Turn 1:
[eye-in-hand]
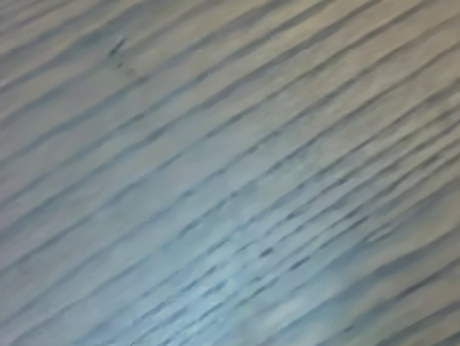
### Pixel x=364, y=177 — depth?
About 0.202 m.

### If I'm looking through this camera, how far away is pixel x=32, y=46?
About 0.230 m.

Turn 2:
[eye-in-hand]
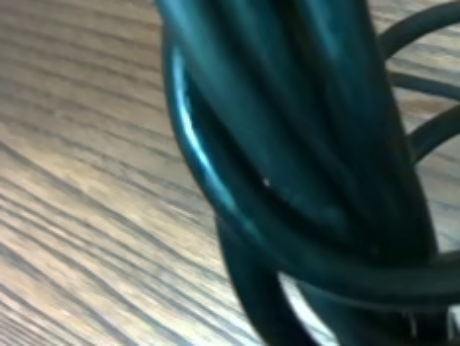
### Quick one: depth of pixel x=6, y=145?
About 0.272 m.

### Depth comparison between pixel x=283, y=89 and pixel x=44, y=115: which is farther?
Pixel x=44, y=115.

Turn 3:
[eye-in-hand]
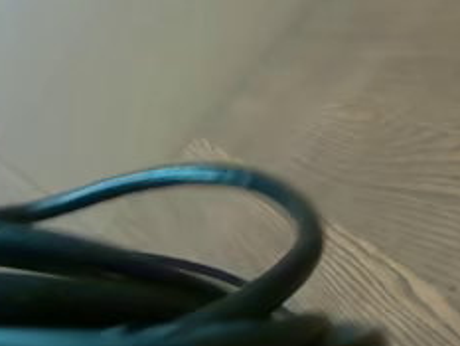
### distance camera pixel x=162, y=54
About 1.072 m.

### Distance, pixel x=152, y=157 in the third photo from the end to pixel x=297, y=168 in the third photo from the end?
About 0.046 m.

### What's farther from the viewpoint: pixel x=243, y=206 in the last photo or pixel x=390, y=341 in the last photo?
Pixel x=243, y=206 in the last photo.

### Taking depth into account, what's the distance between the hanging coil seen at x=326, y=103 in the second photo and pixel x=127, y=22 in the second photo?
About 0.219 m.

